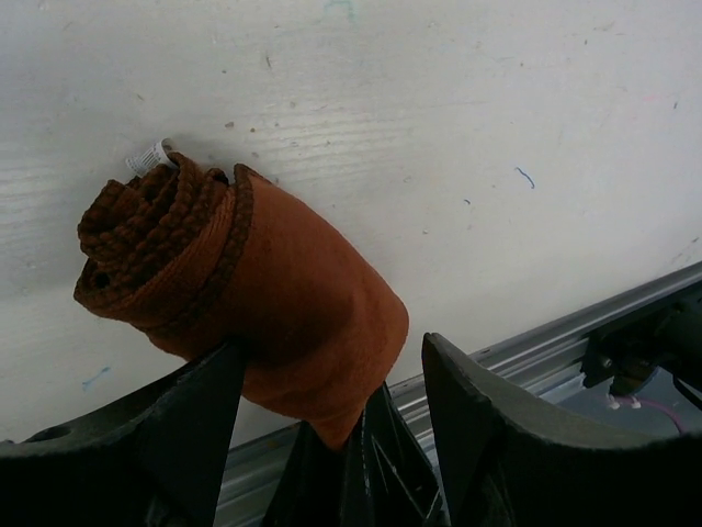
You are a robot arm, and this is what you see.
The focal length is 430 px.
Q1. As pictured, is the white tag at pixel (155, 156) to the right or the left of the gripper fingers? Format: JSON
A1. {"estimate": "left"}

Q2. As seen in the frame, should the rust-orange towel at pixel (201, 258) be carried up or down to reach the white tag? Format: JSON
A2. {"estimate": "up"}

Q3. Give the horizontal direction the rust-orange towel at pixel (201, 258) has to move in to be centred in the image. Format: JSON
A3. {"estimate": "right"}

